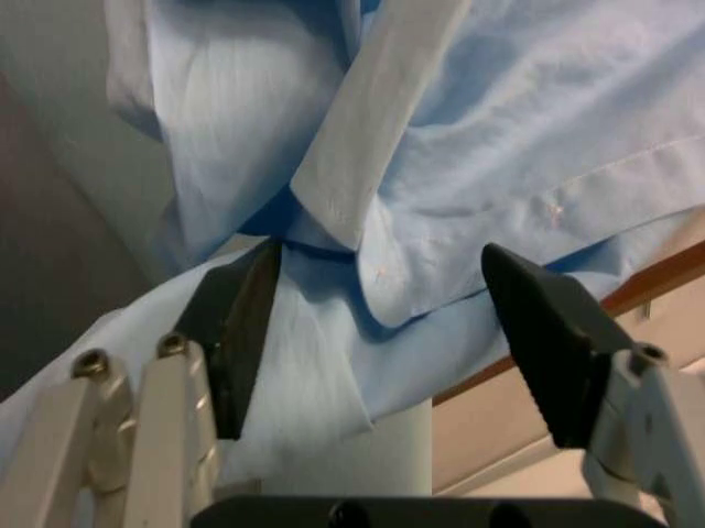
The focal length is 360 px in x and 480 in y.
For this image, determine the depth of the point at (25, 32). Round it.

0.37 meters

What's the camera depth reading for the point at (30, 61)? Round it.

0.38 meters

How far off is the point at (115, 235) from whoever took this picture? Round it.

0.47 meters

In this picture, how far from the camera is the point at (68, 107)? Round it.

0.41 meters

